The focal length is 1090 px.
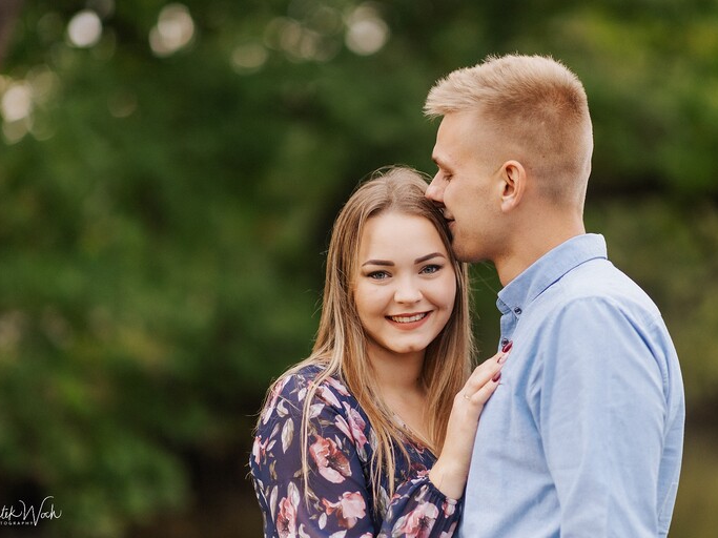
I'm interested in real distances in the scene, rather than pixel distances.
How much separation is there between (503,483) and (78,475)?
890 centimetres

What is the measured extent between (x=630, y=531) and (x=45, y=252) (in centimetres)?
852

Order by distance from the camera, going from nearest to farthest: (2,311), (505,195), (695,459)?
(505,195), (2,311), (695,459)

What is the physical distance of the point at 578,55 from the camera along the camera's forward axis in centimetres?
1255

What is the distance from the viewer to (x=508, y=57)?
8.69ft

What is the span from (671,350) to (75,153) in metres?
8.06

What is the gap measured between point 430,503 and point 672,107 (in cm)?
1029

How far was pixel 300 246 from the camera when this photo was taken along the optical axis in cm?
1366

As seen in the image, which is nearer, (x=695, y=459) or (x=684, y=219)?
(x=684, y=219)

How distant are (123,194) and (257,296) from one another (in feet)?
6.23

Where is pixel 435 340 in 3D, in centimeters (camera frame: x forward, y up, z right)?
(317, -21, 22)

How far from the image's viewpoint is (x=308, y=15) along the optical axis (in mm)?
11492

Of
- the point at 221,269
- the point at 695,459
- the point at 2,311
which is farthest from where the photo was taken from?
the point at 695,459

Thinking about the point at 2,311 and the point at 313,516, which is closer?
the point at 313,516

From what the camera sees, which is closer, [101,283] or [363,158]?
[101,283]

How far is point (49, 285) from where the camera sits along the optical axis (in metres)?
9.62

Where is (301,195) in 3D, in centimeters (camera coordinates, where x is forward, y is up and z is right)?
(1314, 88, -69)

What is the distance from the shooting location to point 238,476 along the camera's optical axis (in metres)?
15.5

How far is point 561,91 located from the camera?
2.62m

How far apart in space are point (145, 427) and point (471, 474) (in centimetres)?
1031

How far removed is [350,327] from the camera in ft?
9.80

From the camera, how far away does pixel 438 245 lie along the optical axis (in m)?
2.92

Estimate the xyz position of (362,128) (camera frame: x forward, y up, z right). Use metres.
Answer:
(11.71, 1.50, 0.03)
